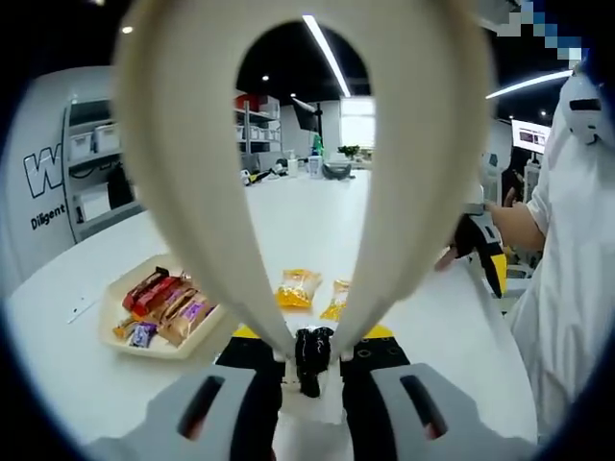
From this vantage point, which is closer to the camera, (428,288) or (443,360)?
(443,360)

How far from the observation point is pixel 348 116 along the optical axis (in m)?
4.334

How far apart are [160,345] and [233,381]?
6.38 inches

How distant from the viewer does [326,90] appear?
4.213 m

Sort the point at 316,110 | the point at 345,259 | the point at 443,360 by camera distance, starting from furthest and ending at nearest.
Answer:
the point at 316,110
the point at 345,259
the point at 443,360

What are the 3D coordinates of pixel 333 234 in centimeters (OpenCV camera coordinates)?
(4.4, 1.1, 40.3)

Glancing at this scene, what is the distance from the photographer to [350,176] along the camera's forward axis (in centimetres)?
122.3

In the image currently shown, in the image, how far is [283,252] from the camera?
342 millimetres

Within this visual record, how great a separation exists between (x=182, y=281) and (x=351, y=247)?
273mm

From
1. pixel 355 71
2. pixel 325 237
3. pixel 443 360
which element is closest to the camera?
pixel 443 360

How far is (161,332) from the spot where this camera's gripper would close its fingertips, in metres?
0.159

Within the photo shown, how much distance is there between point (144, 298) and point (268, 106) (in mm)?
4780

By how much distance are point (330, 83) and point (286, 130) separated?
5.241ft

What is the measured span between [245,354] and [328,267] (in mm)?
229

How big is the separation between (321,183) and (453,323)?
0.919m

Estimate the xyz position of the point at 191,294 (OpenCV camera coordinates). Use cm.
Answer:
(-13.7, 7.5, 19.4)

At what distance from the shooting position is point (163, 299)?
18.1 cm

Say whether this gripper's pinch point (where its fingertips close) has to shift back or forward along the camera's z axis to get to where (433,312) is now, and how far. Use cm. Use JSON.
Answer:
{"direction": "forward", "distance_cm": 6.0}

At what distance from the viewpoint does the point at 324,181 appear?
106.1cm

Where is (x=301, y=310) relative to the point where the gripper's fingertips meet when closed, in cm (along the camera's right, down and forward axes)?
(-0.9, 3.9, 8.5)

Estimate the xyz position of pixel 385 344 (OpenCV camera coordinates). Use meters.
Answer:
(0.032, 0.050, 0.073)

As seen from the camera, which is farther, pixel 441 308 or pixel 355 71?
pixel 355 71

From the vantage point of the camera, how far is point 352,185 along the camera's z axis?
93.3cm

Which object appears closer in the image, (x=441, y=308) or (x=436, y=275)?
(x=441, y=308)

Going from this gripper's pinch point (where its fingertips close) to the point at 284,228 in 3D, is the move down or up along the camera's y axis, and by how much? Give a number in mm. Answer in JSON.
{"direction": "up", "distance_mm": 53}

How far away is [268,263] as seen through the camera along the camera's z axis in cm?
30.8

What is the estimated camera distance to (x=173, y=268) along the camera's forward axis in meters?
0.257
